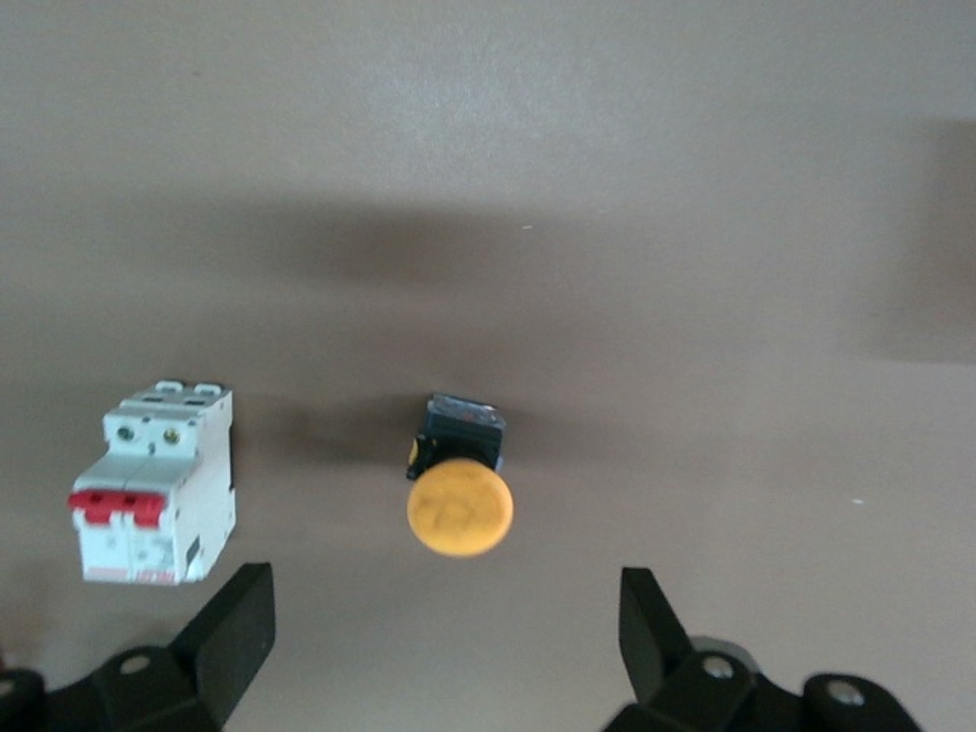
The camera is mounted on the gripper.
**Were the photo reflected across its horizontal midline, where would the red button near (96, 502) end up, right or left?**
left

**If the camera were centred on the red button near (96, 502) and should pan to centre the yellow button near (459, 507), which pan direction would be an error, left or right?**
left

